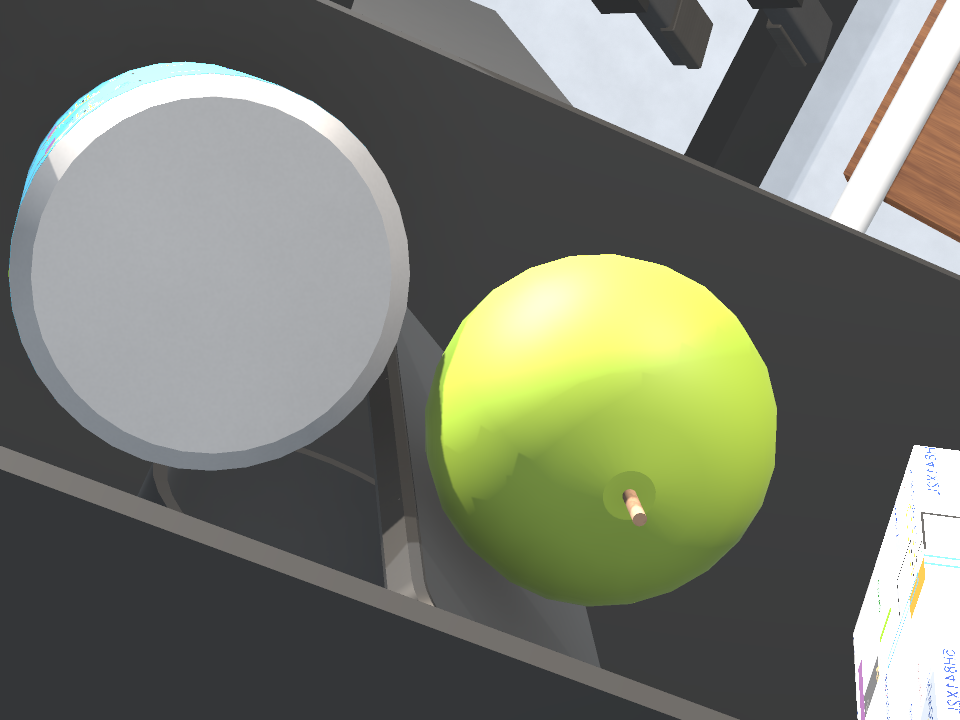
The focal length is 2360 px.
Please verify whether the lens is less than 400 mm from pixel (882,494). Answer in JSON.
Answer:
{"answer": false}
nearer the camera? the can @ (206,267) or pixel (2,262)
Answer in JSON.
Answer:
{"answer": "can @ (206,267)"}
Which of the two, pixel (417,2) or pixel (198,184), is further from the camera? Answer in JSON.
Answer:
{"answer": "pixel (417,2)"}
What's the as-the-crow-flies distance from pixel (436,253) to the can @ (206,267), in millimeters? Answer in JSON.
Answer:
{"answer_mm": 139}
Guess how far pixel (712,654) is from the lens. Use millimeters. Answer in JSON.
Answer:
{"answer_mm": 616}
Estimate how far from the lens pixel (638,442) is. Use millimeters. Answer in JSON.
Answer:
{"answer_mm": 411}
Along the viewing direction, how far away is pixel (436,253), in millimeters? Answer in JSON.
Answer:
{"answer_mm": 566}
